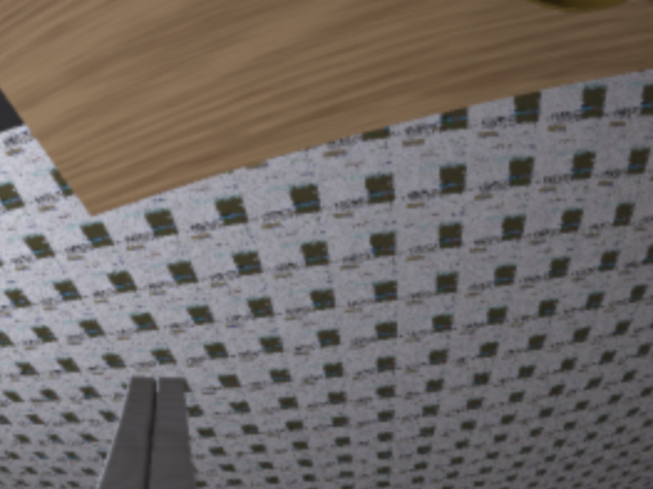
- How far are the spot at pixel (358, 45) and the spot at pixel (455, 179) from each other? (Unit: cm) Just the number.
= 124.8
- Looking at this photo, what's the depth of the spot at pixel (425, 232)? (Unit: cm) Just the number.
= 169.9
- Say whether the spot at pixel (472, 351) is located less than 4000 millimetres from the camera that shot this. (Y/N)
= Y.
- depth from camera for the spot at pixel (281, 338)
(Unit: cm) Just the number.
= 200.5
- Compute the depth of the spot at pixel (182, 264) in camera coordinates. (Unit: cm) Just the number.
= 169.9
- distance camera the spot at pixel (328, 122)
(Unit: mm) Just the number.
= 418
